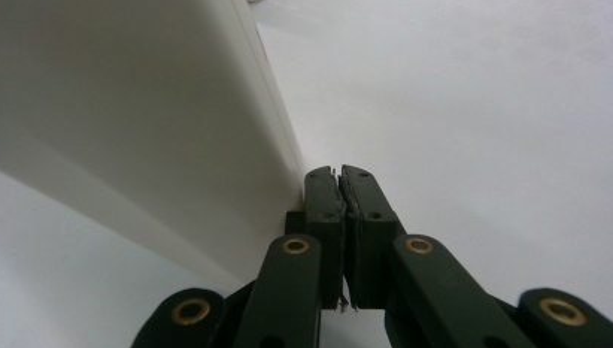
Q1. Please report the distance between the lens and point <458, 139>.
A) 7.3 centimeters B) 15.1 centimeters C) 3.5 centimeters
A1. B)

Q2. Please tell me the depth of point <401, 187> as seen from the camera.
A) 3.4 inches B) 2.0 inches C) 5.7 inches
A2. C)

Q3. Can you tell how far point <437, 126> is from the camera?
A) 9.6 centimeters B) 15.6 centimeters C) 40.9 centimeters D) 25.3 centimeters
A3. B)

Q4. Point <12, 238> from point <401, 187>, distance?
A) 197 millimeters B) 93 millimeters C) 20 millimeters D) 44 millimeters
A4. A)

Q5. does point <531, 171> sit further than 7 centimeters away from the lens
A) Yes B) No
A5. A)

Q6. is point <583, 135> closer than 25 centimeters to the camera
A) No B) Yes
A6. B)

